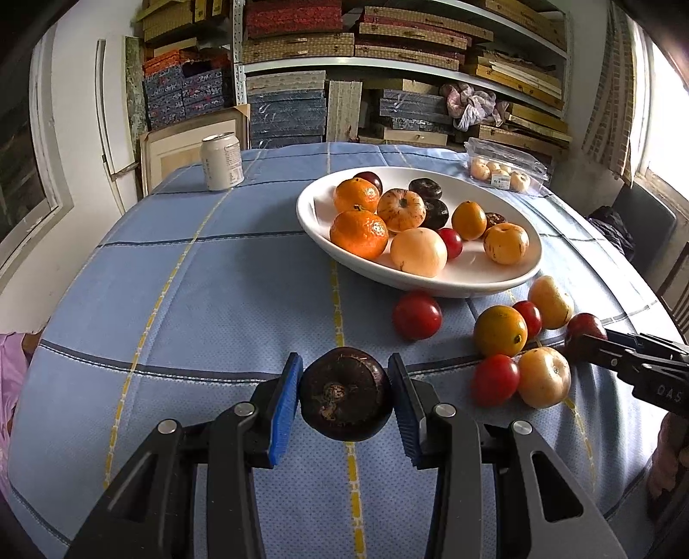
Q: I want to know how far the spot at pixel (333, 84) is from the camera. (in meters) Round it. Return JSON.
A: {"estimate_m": 1.00}
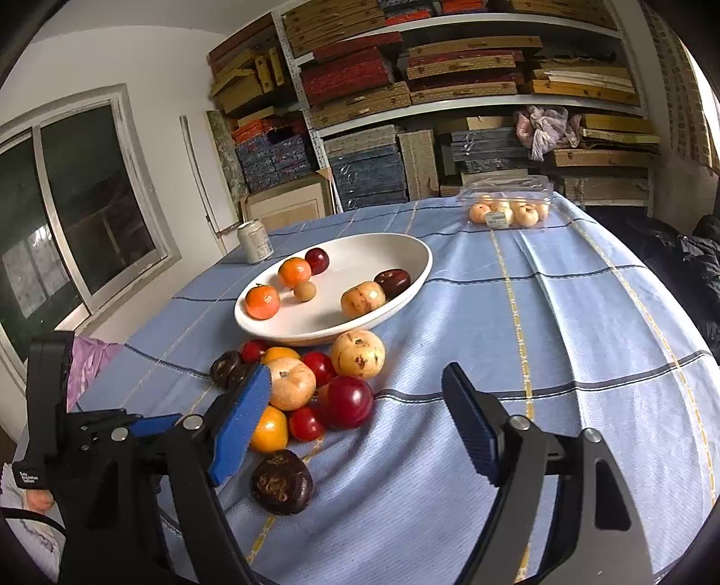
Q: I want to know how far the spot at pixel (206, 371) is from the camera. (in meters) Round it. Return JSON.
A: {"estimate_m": 0.30}
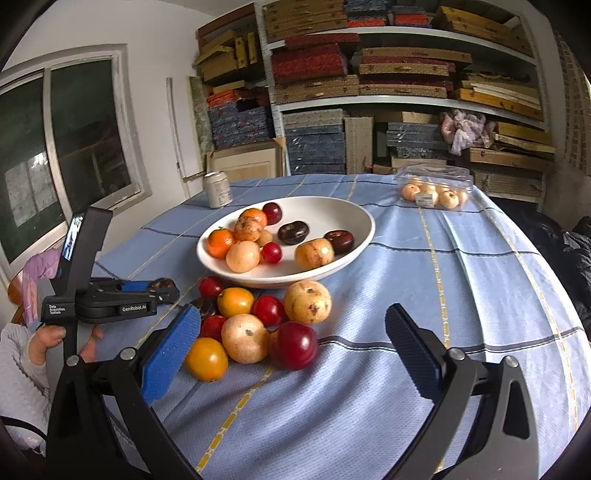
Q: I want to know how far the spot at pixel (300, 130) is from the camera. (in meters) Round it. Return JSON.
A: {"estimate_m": 1.35}
